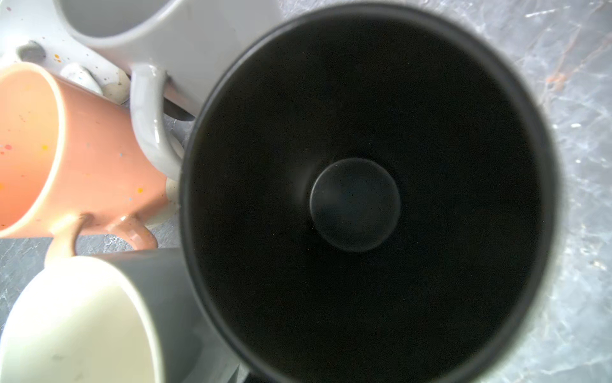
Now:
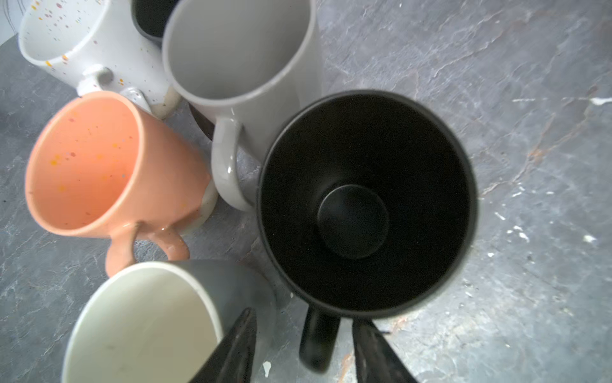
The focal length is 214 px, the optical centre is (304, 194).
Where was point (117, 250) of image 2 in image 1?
[55, 249]
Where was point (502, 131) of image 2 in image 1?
[513, 57]
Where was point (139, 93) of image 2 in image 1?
[83, 71]
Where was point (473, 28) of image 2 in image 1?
out of view
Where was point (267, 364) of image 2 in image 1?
hidden
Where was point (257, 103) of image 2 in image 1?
[170, 34]
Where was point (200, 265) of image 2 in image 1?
[145, 255]
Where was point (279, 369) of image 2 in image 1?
hidden
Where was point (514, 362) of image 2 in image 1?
[535, 328]
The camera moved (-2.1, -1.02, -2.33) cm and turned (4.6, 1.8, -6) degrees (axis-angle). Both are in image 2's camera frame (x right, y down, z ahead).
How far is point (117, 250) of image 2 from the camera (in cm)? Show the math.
In image 1: (55, 249)
Lens distortion: small
Without the rotation = (55, 249) rotated by (-4.6, -1.8, 6) degrees = (28, 242)
Shift in x = 28 − 117 = -89 px
Pixels from centre = 28 − 304 = -276 px
Depth = (focal length × move right − pixels from centre × move ahead) / shift = (214 × (-2.1) − (-276) × (-2.33)) / (-89) = (-449.4 − 643.08) / (-89) = -1092.48 / (-89) = 12.3 cm
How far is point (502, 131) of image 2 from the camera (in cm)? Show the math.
In image 1: (513, 57)
Lens distortion: small, but non-square pixels can throw off triangulation
Depth ≈ 17.6 cm
